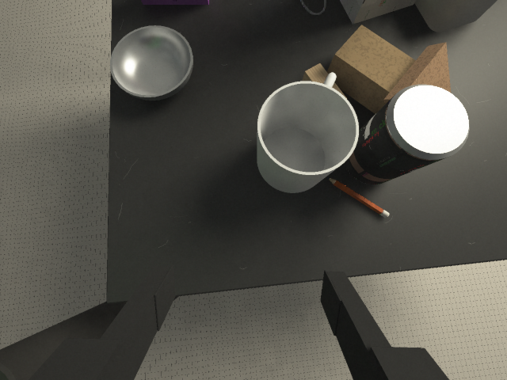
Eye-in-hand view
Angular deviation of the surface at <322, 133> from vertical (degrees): 0
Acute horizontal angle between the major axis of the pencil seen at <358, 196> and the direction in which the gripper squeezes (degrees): 33
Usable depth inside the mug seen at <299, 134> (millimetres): 93
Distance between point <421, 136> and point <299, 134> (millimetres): 146
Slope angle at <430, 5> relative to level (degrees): 90
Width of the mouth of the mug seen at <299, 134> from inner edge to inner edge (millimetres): 91
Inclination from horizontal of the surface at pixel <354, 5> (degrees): 90
